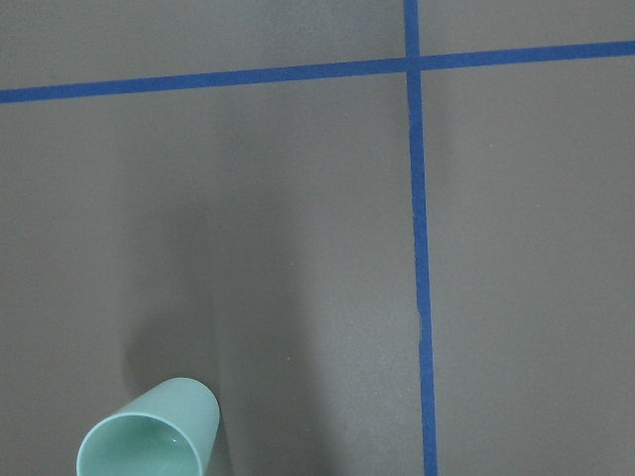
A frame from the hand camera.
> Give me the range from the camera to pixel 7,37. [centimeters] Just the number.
34.4
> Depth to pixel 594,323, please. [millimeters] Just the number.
336
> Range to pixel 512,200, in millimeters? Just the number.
333
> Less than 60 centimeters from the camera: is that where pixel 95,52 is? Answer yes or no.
yes
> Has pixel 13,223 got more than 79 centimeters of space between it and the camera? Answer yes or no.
no
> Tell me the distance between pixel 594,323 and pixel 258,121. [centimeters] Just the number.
28.9
